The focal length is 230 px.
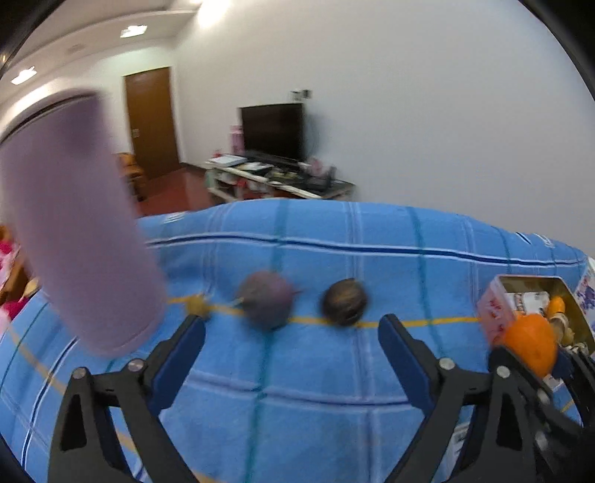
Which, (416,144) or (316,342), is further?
(416,144)

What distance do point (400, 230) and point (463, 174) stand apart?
1.118 meters

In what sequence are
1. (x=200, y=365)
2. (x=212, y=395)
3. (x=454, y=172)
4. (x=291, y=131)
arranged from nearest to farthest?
(x=212, y=395) → (x=200, y=365) → (x=454, y=172) → (x=291, y=131)

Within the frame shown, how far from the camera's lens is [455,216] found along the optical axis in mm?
240

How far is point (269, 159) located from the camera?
70.32 inches

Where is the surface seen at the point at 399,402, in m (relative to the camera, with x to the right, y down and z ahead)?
(0.085, 0.115, 0.133)

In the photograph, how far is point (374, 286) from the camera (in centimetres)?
22.1

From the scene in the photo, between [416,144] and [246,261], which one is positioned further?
[416,144]

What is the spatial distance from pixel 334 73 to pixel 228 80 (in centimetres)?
143.3

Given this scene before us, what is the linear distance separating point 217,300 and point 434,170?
1.303 metres

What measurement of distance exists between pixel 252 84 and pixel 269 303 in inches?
89.78

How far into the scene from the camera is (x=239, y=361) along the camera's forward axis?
0.169 meters

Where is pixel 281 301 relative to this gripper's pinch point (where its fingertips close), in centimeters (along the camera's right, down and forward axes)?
(-0.7, 0.3, 5.1)

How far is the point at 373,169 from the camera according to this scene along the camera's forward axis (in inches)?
52.23

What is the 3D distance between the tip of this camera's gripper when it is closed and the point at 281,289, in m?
0.055

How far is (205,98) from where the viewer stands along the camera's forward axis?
2.364m

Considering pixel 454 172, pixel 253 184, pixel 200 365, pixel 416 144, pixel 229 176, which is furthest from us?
pixel 229 176

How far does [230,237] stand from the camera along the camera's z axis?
0.246m

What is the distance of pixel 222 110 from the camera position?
87.34 inches

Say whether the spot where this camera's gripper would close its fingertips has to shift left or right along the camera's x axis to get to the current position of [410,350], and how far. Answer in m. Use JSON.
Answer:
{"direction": "right", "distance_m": 0.047}

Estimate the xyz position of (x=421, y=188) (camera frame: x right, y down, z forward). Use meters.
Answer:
(0.772, -0.387, 1.142)

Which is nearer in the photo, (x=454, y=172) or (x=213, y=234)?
(x=213, y=234)

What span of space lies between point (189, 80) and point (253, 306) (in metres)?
3.876

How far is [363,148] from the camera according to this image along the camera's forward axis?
1.302 meters

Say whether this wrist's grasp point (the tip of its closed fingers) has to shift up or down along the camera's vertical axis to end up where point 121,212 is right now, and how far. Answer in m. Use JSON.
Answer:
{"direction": "up", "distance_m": 0.069}

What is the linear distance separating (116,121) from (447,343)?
4508 millimetres

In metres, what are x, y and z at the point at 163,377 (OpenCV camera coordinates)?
(-0.044, 0.043, 0.061)
